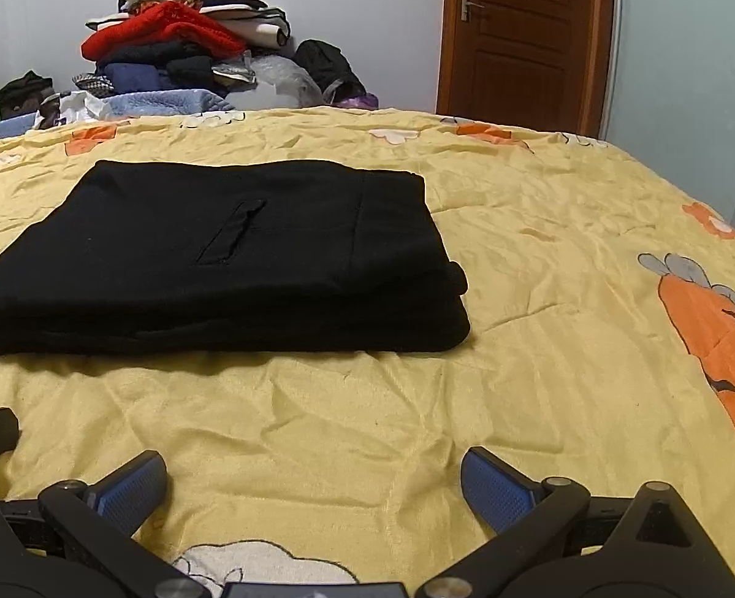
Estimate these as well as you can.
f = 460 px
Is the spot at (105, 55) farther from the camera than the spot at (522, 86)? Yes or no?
No
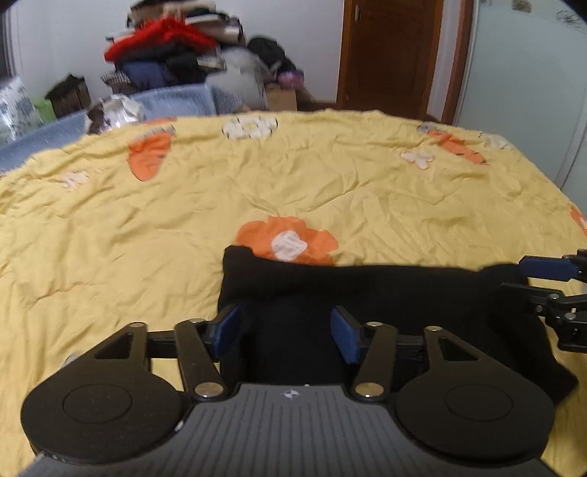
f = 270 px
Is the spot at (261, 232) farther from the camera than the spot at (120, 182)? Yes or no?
No
